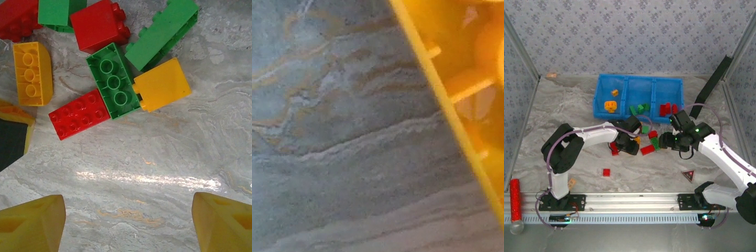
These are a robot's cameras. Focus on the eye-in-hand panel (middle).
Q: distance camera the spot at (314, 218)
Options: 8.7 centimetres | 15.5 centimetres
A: 8.7 centimetres
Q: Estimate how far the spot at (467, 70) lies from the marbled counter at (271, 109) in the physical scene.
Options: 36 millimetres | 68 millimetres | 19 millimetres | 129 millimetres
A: 36 millimetres
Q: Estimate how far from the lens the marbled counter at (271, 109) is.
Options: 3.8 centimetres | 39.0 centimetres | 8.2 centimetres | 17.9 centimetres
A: 8.2 centimetres
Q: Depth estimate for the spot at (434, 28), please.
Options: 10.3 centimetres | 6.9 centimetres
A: 6.9 centimetres
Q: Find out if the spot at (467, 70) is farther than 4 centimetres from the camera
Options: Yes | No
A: Yes
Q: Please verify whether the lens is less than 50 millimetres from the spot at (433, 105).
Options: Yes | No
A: No
